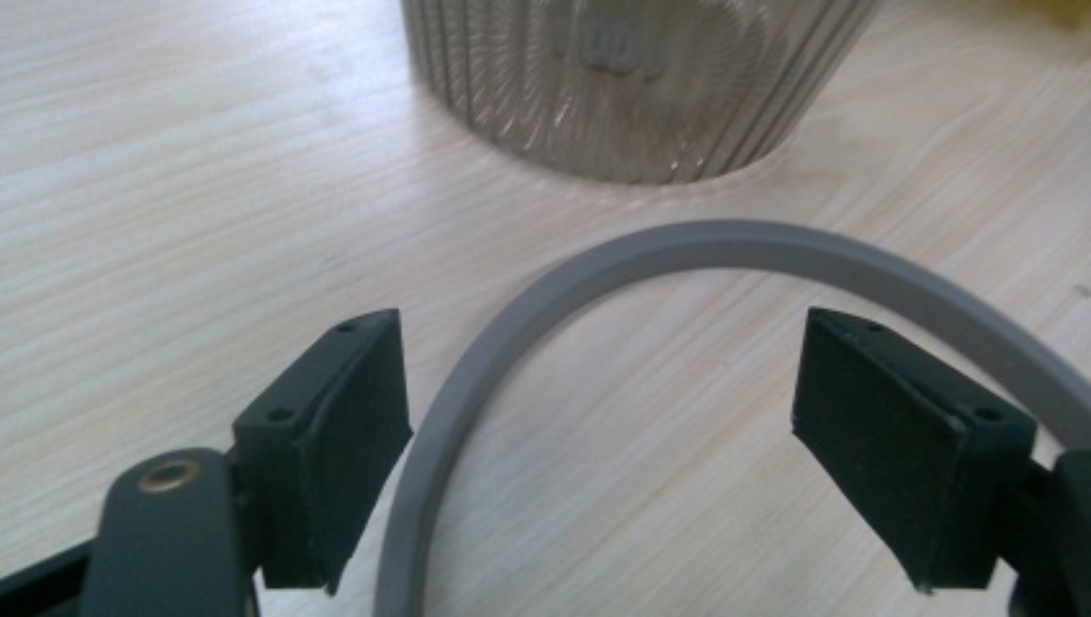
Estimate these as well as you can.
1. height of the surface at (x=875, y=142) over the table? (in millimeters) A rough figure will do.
~0mm
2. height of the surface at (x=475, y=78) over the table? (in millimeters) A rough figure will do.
~26mm
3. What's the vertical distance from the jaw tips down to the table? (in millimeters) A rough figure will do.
~45mm
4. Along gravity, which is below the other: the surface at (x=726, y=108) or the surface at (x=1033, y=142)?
The surface at (x=1033, y=142)
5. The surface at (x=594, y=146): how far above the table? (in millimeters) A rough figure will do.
~18mm
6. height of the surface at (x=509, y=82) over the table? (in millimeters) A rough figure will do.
~32mm
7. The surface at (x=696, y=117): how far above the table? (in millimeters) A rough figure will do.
~33mm
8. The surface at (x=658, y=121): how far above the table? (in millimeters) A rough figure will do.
~31mm
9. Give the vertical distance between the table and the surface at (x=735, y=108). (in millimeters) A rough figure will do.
~36mm
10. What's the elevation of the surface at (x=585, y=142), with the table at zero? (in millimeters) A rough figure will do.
~20mm
